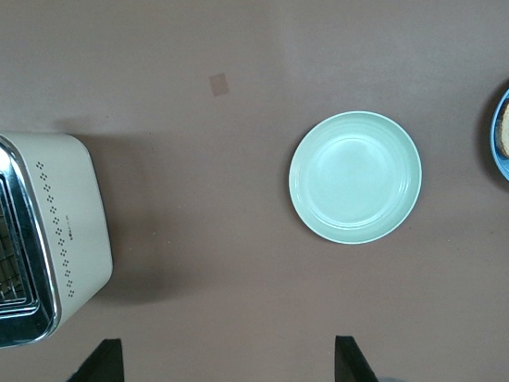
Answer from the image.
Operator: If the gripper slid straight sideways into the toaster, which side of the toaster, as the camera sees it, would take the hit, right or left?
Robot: right
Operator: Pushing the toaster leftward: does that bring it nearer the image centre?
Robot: no
